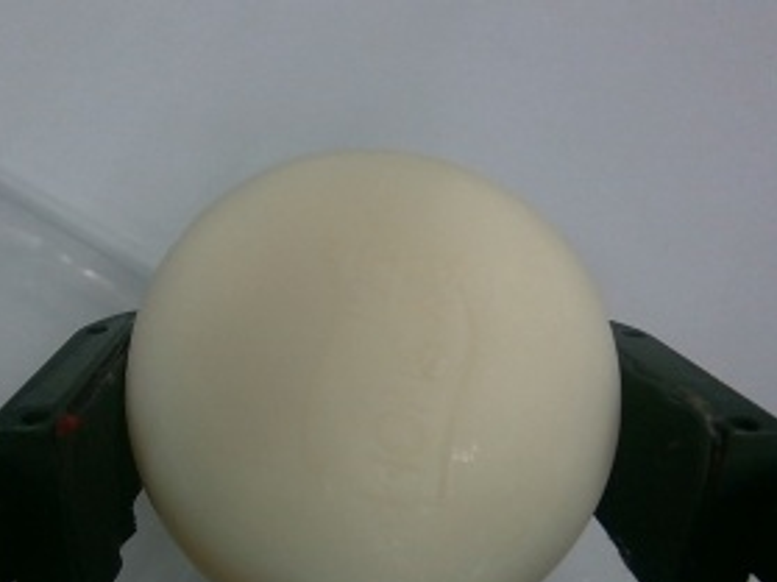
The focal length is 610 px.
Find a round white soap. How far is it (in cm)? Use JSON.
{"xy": [377, 388], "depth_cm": 6.9}
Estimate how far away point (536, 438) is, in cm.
6.8
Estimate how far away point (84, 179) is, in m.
0.165
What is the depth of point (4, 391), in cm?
15.0
